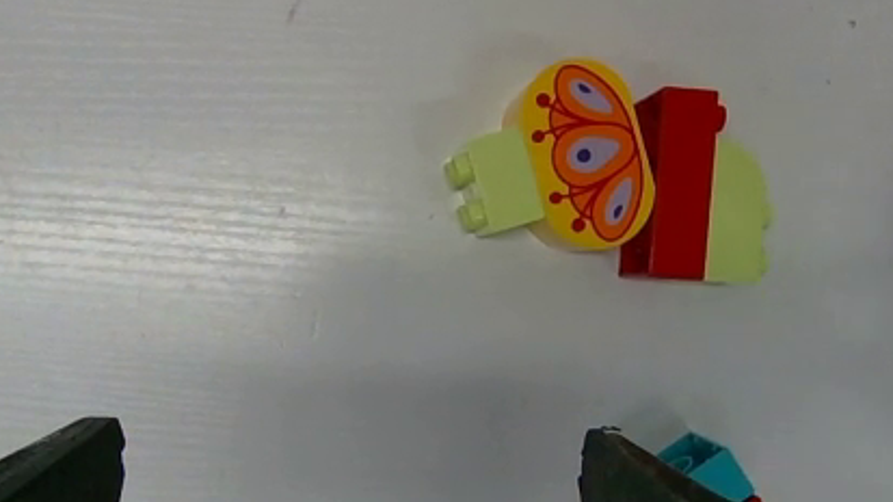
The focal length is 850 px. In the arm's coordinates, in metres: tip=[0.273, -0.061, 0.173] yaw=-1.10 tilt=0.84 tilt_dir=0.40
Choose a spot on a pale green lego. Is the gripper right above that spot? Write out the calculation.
Pale green lego: at (494, 174)
Where the gripper would land: (335, 374)
Offset right in the picture ~ 0.051 m
Offset up in the picture ~ 0.068 m
Picture right, in the arm's axes = (cos(yaw), sin(yaw)) = (cos(-1.10), sin(-1.10)) = (0.454, -0.891)
Picture up, in the arm's axes = (-sin(yaw), cos(yaw)) = (0.891, 0.454)
Move = offset right * picture right + offset up * picture up = 0.051 * (0.454, -0.891) + 0.068 * (0.891, 0.454) = (0.084, -0.015) m
Goal = tip + move = (0.273, -0.061) + (0.084, -0.015) = (0.357, -0.076) m
Length of the move = sqrt(0.084**2 + (-0.015)**2) = 0.085 m
Lined up (within 0.02 m)? 0.085 >= 0.02, so no
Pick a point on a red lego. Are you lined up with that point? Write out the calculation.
Red lego: at (680, 120)
Where the gripper would land: (335, 374)
Offset right in the picture ~ 0.113 m
Offset up in the picture ~ 0.086 m
Picture right, in the arm's axes = (cos(yaw), sin(yaw)) = (cos(-1.10), sin(-1.10)) = (0.454, -0.891)
Picture up, in the arm's axes = (-sin(yaw), cos(yaw)) = (0.891, 0.454)
Move = offset right * picture right + offset up * picture up = 0.113 * (0.454, -0.891) + 0.086 * (0.891, 0.454) = (0.128, -0.062) m
Goal = tip + move = (0.273, -0.061) + (0.128, -0.062) = (0.401, -0.123) m
Length of the move = sqrt(0.128**2 + (-0.062)**2) = 0.142 m
Lined up (within 0.02 m)? 0.142 >= 0.02, so no
